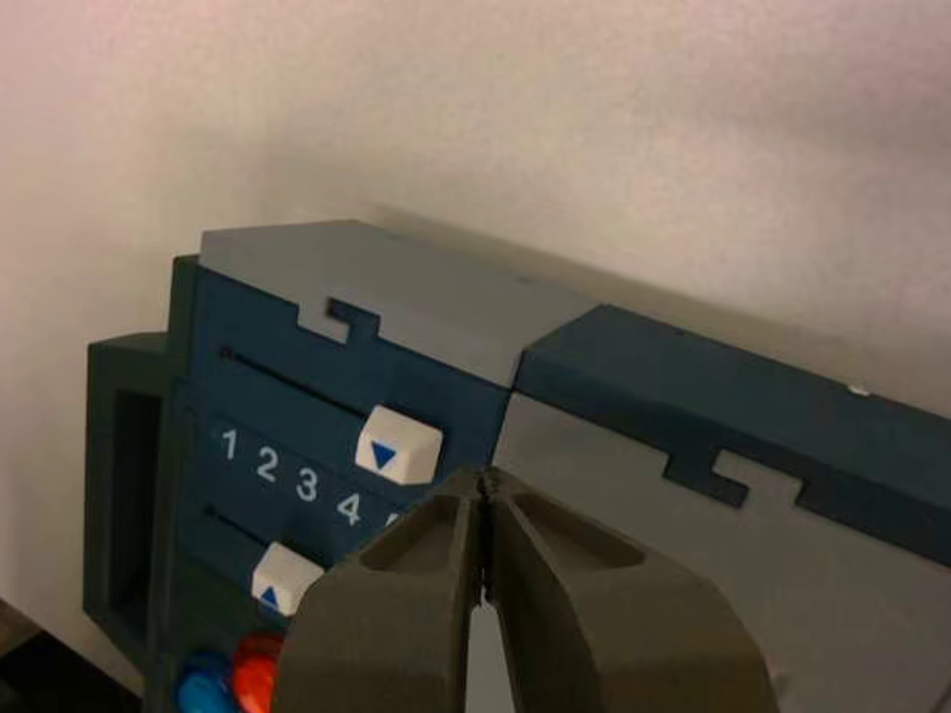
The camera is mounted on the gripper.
Q1. For my lab report, what is the width of the knob at pixel (398,447)? In centimetres, please. Leave out the unit.
A1. 2.0

Q2. How far does the knob at pixel (398,447) lie from the point of view of this shot? In centimetres, please. Leave out the unit.
A2. 15.7

